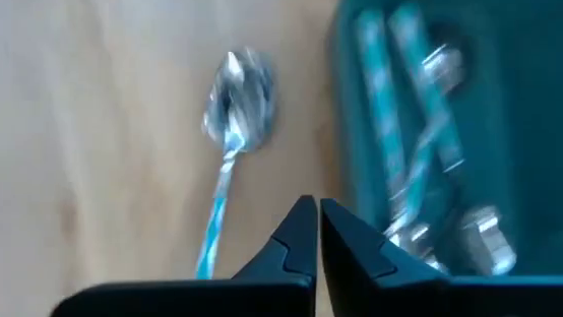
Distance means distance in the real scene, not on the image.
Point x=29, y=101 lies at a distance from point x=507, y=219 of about 29.2 cm.
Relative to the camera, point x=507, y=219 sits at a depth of 21.6 cm.
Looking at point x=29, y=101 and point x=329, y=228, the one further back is point x=29, y=101.
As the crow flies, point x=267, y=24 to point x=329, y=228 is 14.8 cm.
